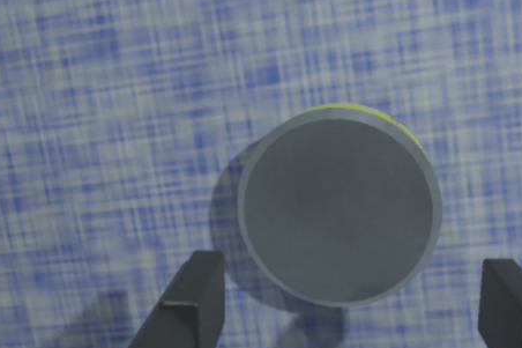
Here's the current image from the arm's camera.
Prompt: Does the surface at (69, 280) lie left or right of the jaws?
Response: left

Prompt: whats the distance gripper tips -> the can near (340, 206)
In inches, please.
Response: It's 2.4 inches.

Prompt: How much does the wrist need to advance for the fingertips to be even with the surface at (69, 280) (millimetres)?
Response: 110 millimetres along the approach axis.

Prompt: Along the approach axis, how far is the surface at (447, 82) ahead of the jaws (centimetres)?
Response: That'd be 9.1 centimetres.

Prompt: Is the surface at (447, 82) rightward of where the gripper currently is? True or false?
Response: True.

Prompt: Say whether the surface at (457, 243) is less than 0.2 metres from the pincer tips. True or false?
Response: True.

